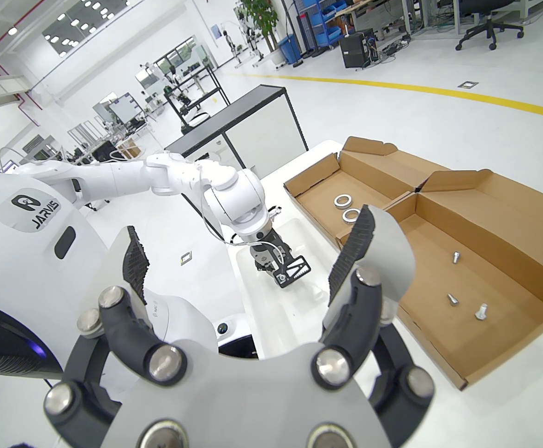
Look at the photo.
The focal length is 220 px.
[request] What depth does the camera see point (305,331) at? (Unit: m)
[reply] 0.49
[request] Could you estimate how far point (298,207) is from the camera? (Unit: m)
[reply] 0.76
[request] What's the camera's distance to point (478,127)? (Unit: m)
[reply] 1.61
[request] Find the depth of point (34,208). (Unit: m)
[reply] 0.29
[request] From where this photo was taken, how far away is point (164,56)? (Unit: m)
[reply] 4.76
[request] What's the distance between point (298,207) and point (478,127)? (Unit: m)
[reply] 1.81
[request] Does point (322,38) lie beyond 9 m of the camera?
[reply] no
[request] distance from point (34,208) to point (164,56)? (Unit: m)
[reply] 6.35
